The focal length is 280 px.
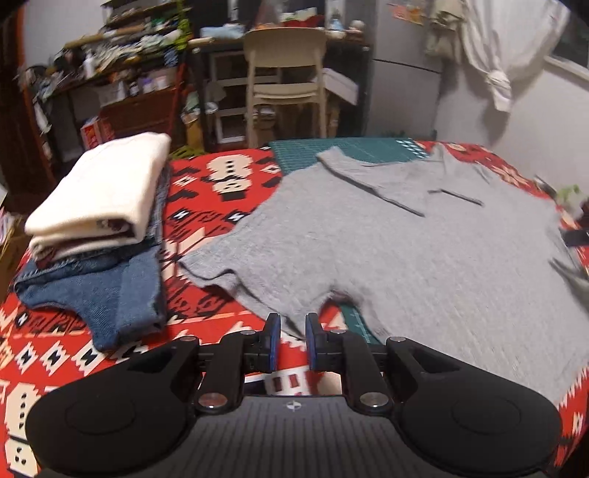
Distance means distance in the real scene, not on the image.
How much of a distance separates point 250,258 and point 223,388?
0.184 m

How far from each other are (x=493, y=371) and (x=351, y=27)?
1.740 meters

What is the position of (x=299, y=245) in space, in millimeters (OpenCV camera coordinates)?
(5, -10, 259)

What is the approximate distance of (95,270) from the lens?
0.722 ft

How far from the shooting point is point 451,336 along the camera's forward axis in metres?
0.187

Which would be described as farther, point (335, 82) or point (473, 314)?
point (335, 82)

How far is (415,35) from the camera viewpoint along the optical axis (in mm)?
1077

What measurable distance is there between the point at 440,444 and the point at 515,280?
11.07 inches

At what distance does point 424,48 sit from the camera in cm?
113.8

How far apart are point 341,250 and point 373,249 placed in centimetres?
3.3

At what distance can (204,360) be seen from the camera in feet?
0.299

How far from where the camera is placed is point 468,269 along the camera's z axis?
23.9 centimetres

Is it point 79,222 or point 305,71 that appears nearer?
point 79,222

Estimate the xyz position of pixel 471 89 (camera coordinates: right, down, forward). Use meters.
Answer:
(1.058, -1.004, 1.156)

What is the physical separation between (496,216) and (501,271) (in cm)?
12.2

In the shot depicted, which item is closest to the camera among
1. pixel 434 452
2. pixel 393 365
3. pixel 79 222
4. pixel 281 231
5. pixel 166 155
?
pixel 434 452

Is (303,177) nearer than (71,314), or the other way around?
(71,314)

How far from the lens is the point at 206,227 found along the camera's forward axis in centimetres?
28.8

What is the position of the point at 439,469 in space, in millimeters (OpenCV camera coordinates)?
(28, 42, 36)

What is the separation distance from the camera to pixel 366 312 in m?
0.202

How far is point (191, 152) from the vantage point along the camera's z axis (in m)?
1.469

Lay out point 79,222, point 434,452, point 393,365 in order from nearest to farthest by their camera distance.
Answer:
point 434,452, point 393,365, point 79,222

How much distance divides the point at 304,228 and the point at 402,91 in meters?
1.590
